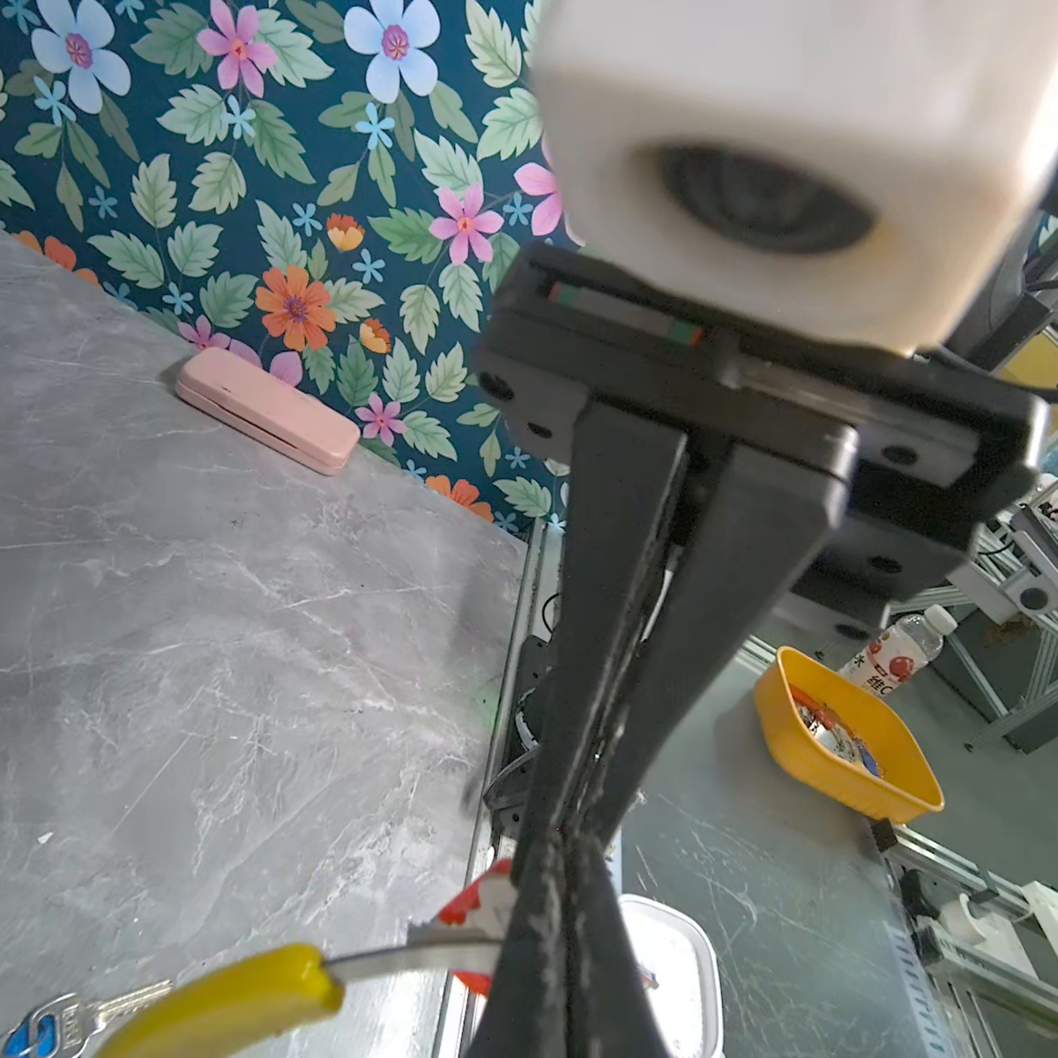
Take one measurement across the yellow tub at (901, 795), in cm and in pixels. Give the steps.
True span ≈ 26.2 cm
Opposite edges: (755, 688), (943, 802)
Span in pixels = √((943 - 755)² + (802 - 688)²) = 220 px
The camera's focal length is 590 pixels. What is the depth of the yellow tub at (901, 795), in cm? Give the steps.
Distance from the camera = focal length × true span / span in pixels = 590 × 26.2 / 220 = 70.3 cm
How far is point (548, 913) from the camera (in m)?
0.076
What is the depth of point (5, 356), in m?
0.487
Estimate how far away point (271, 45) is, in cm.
55.0
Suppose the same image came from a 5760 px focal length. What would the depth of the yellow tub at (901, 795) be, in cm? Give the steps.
Distance from the camera = focal length × true span / span in pixels = 5760 × 26.2 / 220 = 686.0 cm
